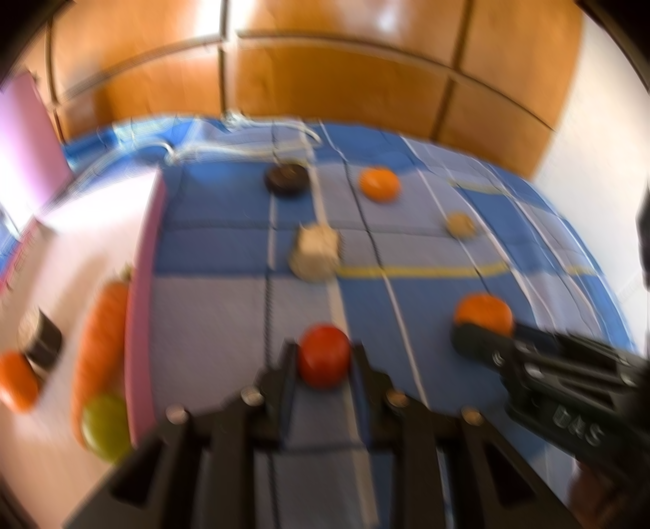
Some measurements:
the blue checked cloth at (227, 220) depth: 7.2 inches
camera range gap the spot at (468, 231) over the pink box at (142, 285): 3.3 inches
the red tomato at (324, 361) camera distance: 4.1 inches
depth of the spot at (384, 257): 7.1 inches
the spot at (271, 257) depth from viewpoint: 6.5 inches
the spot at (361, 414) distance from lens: 3.0 inches
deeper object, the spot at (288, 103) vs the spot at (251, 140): the spot at (288, 103)
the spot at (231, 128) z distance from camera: 12.6 inches
